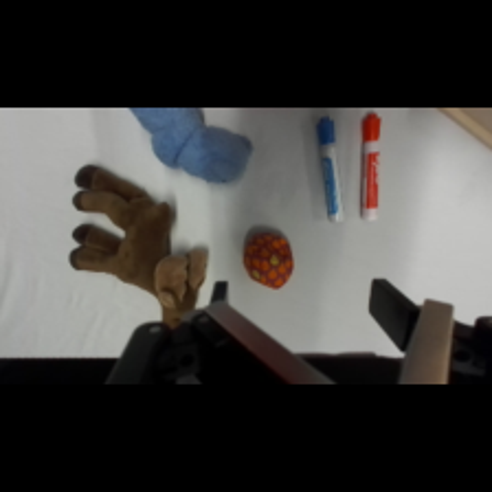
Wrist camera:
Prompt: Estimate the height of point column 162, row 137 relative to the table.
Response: approximately 2.2in

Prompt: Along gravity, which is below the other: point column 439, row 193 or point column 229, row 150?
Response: point column 439, row 193

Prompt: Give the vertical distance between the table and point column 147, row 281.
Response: approximately 1.8in

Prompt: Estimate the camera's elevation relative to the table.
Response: approximately 13.5in

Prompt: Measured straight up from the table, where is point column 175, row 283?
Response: approximately 1.7in

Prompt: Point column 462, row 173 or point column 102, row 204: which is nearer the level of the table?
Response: point column 462, row 173

